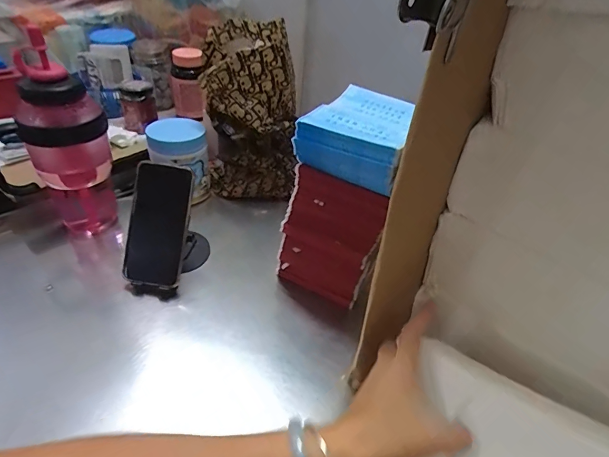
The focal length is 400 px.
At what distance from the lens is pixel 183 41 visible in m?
0.852

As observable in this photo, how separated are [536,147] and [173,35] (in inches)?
30.05

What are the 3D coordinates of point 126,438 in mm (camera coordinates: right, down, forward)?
(-125, 148, 279)

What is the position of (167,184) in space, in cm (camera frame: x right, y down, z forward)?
(-18.5, -5.9, 53.8)

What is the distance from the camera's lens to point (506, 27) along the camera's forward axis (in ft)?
0.984

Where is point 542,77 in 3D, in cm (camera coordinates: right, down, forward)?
(18.9, -12.0, 31.5)

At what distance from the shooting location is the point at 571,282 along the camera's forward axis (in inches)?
14.05

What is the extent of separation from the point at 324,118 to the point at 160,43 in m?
0.551

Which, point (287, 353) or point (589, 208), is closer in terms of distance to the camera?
point (589, 208)

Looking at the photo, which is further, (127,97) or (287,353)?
(127,97)

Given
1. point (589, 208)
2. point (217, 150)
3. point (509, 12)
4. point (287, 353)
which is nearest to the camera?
point (509, 12)

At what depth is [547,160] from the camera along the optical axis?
0.345 meters

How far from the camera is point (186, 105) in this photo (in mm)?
834

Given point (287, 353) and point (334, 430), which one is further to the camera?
point (287, 353)

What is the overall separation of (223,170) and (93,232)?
249 millimetres

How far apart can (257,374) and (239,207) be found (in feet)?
1.154

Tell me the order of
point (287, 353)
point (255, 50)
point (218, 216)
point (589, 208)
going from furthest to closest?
point (218, 216) > point (255, 50) > point (287, 353) > point (589, 208)

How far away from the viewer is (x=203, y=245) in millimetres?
640

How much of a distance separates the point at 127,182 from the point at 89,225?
0.121 m

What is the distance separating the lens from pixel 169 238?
53.8 centimetres

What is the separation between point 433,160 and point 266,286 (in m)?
0.345

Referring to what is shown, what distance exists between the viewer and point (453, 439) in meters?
0.316

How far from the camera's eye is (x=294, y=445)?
1.001 ft
